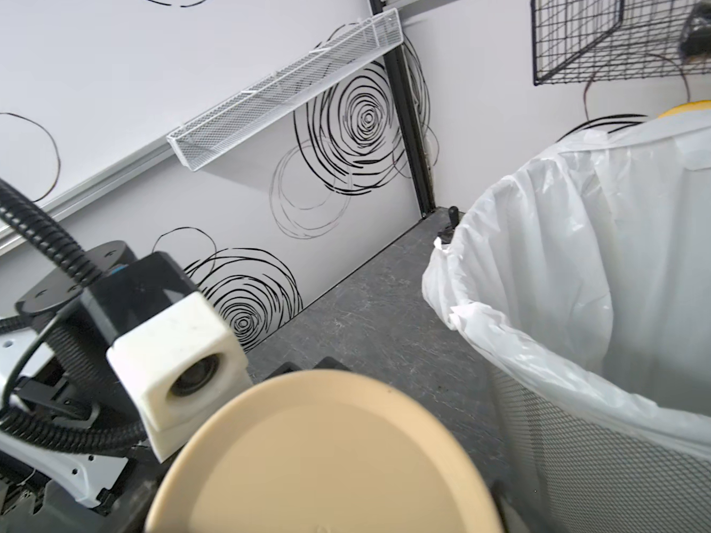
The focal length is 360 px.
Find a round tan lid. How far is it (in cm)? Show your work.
Location: (325, 508)
Edge pixels: (157, 494), (488, 494)
Span in the image = 488 - 157 = 331 px
Actual span ~ 7.7 cm
Depth = focal length * actual span / span in the image = 360 * 7.7 / 331 = 8.4 cm
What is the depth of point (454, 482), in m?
0.09
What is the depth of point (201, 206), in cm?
68.4
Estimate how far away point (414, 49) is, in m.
0.73
